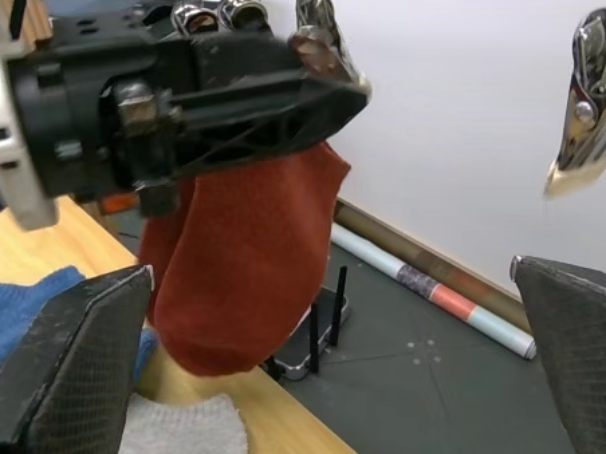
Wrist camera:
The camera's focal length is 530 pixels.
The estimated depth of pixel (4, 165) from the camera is 5.6 inches.
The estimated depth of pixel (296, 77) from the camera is 6.6 inches.
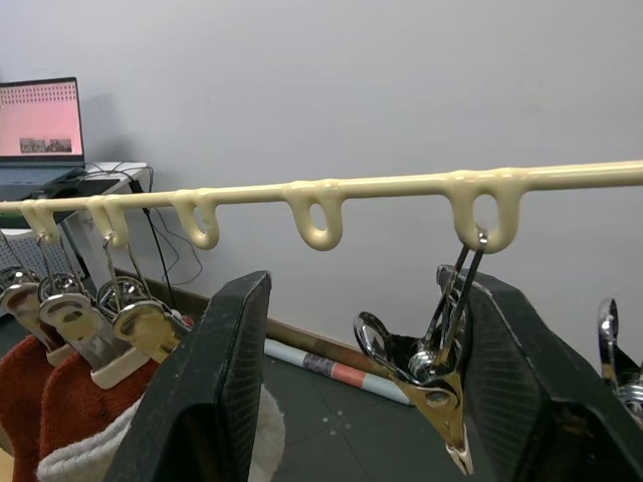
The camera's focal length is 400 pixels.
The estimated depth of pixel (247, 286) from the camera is 3.5 inches.
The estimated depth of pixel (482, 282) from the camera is 3.3 inches.
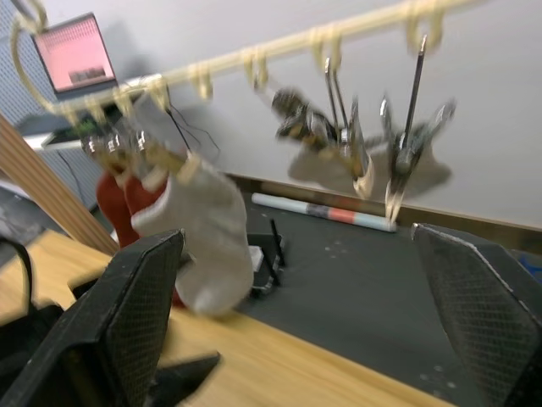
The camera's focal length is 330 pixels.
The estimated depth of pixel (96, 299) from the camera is 2.5 inches.
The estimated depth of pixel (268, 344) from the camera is 13.0 inches.
